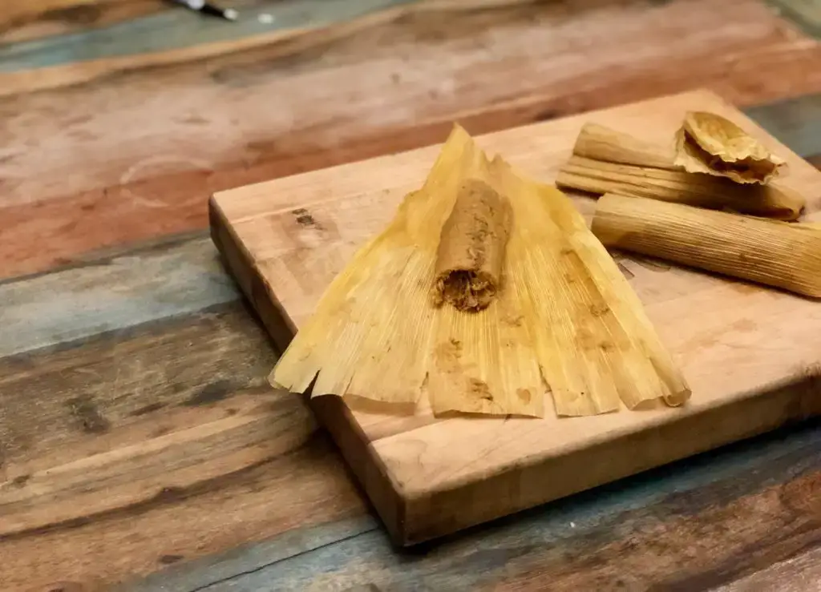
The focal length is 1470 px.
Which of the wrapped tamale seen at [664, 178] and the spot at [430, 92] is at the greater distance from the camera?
spot at [430, 92]
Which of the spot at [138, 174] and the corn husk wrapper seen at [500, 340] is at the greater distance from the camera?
spot at [138, 174]
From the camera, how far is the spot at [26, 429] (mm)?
707
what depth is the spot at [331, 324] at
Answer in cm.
71.3
